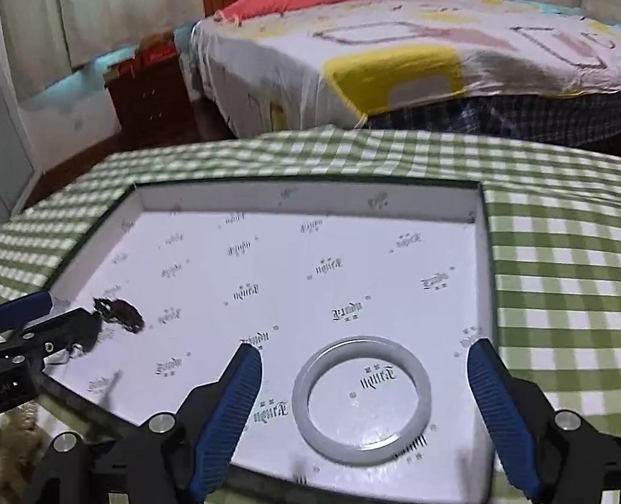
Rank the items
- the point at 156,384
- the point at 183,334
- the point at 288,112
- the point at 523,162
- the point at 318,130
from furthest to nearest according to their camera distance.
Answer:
the point at 288,112
the point at 318,130
the point at 523,162
the point at 183,334
the point at 156,384

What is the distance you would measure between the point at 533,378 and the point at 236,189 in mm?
262

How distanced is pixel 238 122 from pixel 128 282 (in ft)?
3.166

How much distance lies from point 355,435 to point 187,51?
2412mm

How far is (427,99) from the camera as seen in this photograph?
0.477 metres

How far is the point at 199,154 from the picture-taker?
0.435m

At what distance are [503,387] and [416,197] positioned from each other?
0.199 meters

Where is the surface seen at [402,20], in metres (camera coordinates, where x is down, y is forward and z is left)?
(-0.554, 0.724, -0.198)

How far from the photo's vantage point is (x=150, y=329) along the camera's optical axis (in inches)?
9.28

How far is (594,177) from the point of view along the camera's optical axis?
0.306 meters

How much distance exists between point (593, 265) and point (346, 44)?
49.6 cm

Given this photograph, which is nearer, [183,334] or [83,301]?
[183,334]

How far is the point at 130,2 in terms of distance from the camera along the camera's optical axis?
164.0 cm

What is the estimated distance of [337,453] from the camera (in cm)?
15.0

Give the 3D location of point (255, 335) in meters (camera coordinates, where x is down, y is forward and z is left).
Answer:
(0.050, 0.217, 0.034)

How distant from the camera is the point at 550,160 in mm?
341

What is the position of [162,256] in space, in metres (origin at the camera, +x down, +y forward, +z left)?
(0.004, 0.294, 0.127)

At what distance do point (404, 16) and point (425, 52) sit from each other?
1.544ft

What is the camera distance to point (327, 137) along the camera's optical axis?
16.36 inches

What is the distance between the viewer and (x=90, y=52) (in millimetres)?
1686

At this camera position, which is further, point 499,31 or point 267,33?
point 267,33

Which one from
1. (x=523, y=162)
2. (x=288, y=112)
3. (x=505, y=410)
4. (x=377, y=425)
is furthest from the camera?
(x=288, y=112)

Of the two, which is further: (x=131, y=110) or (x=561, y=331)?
(x=131, y=110)
